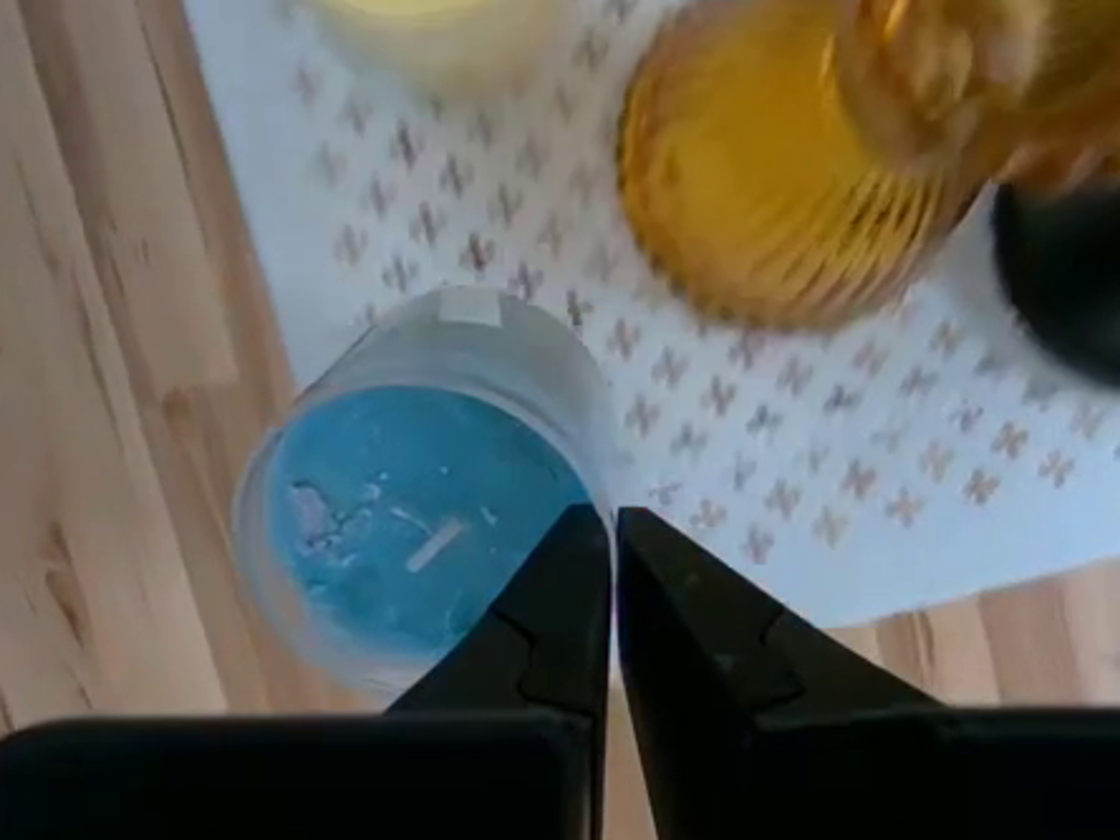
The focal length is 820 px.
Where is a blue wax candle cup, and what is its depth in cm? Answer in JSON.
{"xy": [417, 485], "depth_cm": 10.9}
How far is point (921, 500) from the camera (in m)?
0.17
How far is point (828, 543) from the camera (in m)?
0.17
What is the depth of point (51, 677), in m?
0.34
